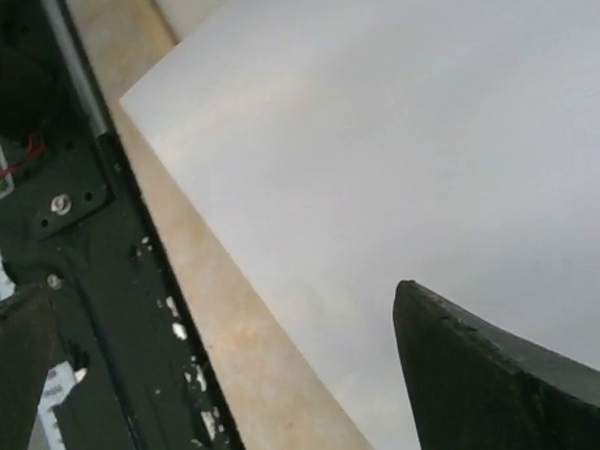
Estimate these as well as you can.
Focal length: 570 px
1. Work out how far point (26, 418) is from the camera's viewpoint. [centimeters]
Roughly 12.1 cm from the viewpoint.
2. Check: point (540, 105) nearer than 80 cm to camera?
Yes
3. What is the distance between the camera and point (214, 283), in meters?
Its depth is about 0.355 m.
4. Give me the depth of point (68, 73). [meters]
About 0.389 m from the camera.
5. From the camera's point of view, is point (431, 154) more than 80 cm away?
No
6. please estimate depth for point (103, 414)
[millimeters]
The camera is 363 mm from point (103, 414).
